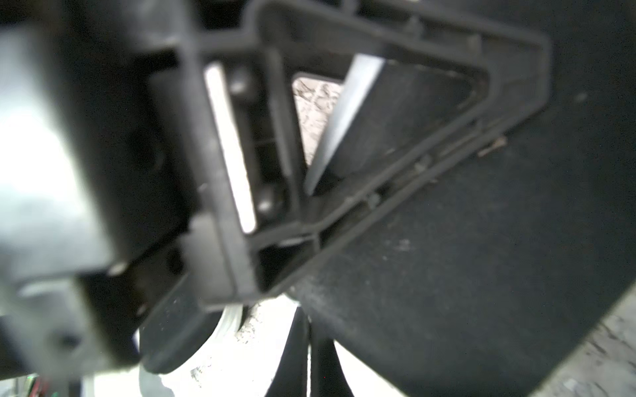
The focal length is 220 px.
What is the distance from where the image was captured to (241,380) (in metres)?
0.16

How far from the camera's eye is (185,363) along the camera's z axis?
0.15 metres

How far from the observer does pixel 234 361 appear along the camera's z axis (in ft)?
0.54

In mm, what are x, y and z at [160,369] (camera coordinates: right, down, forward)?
(-99, 110, 148)

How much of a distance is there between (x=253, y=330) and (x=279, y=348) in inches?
1.00

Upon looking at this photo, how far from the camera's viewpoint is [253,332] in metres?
0.16

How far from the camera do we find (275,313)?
160 millimetres

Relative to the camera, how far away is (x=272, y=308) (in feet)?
0.53

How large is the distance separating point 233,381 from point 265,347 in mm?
35

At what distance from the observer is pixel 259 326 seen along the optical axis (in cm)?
16.3

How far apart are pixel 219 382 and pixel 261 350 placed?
4.4 cm

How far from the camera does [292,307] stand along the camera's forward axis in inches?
6.10

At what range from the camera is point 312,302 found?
81 mm

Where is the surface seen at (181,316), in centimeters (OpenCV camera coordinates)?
(-8.4, 7.6, 14.6)

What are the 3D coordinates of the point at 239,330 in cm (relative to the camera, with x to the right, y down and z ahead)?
(-5.3, 9.9, 17.0)
